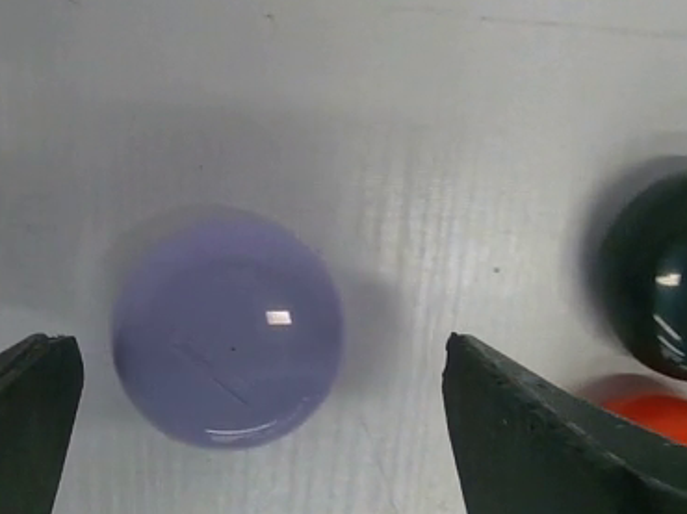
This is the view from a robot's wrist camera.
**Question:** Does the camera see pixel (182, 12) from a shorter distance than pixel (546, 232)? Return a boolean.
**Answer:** true

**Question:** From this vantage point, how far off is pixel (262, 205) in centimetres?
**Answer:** 16.3

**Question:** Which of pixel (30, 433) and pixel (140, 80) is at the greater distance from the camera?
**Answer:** pixel (140, 80)

